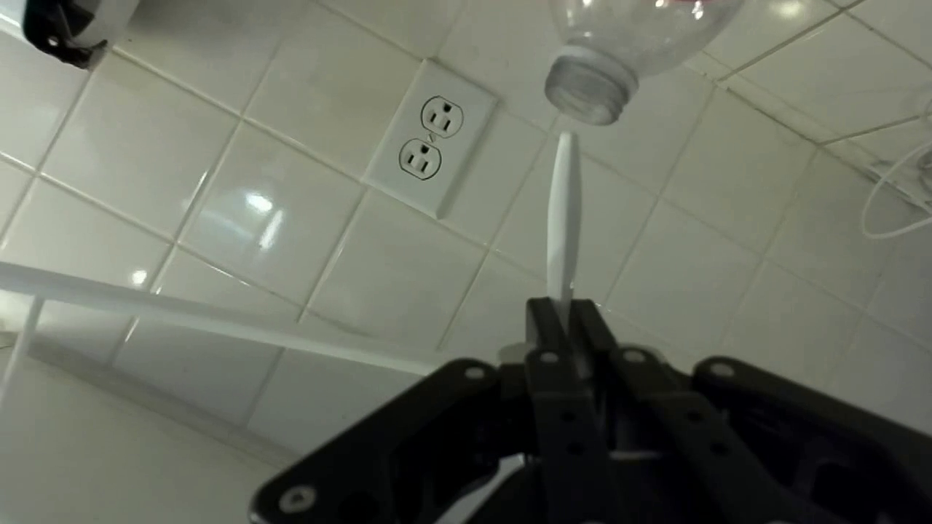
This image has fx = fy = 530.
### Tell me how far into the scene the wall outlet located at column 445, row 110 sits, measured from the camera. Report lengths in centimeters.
It's roughly 43.3 cm from the lens.

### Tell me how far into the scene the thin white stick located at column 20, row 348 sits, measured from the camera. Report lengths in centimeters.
It's roughly 40.0 cm from the lens.

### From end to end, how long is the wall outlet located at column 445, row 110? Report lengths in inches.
4.4 in, roughly.

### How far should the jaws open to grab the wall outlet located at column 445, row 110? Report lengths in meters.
0.068 m, roughly.

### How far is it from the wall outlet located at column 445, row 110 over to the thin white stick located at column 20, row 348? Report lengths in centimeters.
The distance is about 36.9 cm.

